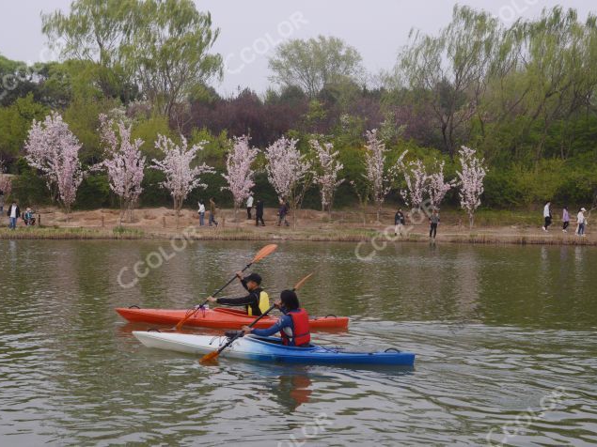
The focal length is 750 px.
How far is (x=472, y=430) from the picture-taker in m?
11.0

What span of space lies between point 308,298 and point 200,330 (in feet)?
17.4

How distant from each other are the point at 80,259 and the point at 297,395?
20.4 m

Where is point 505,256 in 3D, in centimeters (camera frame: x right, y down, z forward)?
(954, 154, 3467)

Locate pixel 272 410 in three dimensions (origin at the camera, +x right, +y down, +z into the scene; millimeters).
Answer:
(-419, 2988, 12004)

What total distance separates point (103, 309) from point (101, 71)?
145 feet

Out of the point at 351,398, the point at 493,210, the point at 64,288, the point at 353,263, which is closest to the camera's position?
the point at 351,398

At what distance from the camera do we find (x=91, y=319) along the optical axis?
1864 cm

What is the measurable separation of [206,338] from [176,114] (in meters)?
48.7

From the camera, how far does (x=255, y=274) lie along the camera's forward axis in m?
17.0

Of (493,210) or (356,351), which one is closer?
(356,351)

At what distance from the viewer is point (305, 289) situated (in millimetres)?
24155

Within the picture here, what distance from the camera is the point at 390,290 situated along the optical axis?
24.0m

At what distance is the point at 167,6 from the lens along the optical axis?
5830 centimetres

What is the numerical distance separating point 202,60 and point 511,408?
51.1 meters

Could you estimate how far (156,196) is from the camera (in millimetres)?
53740

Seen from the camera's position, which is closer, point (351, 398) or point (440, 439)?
point (440, 439)

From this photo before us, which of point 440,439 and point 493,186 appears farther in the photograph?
point 493,186

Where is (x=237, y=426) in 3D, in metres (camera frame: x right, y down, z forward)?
(-0.91, 3.02, 11.17)

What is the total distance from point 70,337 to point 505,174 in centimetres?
4236

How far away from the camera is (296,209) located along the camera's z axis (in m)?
53.6

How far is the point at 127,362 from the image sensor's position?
14.6 metres

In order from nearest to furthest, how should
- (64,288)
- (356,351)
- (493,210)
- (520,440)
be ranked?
(520,440), (356,351), (64,288), (493,210)
